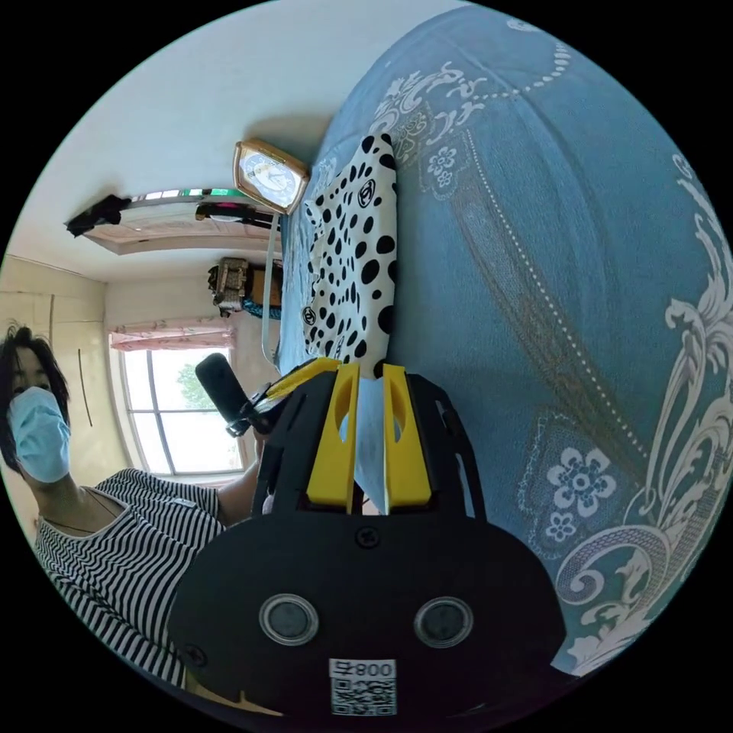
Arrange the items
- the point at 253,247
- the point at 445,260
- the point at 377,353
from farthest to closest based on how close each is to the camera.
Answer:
1. the point at 253,247
2. the point at 377,353
3. the point at 445,260

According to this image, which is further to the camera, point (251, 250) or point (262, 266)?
point (262, 266)

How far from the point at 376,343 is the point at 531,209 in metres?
0.240

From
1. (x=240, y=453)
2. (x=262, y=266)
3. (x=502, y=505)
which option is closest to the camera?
(x=502, y=505)

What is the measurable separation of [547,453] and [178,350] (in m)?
4.998

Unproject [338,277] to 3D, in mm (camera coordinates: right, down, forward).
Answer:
(-65, -201, 429)

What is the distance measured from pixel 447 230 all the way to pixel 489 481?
25.3 centimetres

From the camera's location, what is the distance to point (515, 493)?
0.136 metres

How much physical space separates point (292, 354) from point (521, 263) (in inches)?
40.37

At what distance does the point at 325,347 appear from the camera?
1.596ft

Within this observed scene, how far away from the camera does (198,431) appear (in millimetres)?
3862

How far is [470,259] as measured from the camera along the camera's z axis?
17.2cm

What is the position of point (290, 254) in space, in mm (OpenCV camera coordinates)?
(-486, -725, 1158)

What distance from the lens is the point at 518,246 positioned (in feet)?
0.420

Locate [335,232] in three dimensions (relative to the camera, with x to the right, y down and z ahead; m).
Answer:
(-0.076, -0.317, 0.424)

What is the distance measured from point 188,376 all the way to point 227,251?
2774 mm

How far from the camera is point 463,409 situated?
191 mm

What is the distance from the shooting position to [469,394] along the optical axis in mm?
185

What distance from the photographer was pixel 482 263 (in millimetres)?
162

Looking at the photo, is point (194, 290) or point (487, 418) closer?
point (487, 418)

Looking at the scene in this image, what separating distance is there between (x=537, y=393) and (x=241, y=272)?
3.458 metres

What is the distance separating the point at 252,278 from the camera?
111.02 inches

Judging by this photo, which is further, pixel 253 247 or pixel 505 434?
pixel 253 247
